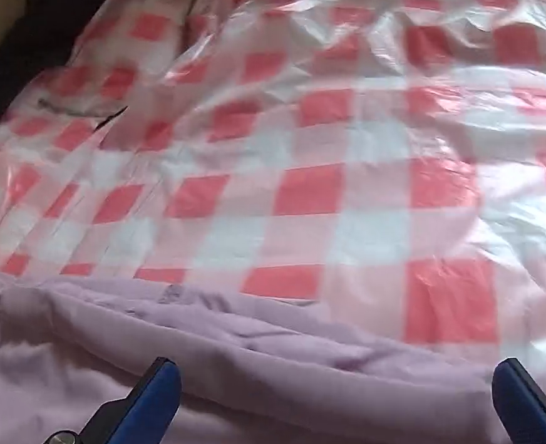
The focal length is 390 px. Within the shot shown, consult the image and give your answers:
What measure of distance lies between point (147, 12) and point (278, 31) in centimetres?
29.5

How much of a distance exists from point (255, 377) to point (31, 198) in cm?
47.1

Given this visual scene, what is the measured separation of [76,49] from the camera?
2.130ft

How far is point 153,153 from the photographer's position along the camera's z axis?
480 mm

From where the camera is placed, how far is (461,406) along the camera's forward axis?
13.5cm

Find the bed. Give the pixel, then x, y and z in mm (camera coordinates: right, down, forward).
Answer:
(429,146), at (157, -80, 364)

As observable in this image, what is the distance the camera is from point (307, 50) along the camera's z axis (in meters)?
0.54

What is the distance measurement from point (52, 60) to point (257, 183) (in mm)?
578

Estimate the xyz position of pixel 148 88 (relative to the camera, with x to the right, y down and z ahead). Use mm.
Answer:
(-201, -211, 564)

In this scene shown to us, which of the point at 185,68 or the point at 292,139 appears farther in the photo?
the point at 185,68

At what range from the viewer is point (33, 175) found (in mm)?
488

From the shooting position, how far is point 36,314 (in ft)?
0.77

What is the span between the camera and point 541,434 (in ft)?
0.21

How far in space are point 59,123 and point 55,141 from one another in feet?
0.20

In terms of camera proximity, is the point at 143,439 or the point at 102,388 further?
the point at 102,388

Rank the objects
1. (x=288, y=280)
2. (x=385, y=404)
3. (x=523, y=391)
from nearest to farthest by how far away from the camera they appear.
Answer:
(x=523, y=391), (x=385, y=404), (x=288, y=280)

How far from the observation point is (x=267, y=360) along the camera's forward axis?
171 mm

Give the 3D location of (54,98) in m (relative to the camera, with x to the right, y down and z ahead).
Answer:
(-0.416, -0.235, 0.612)
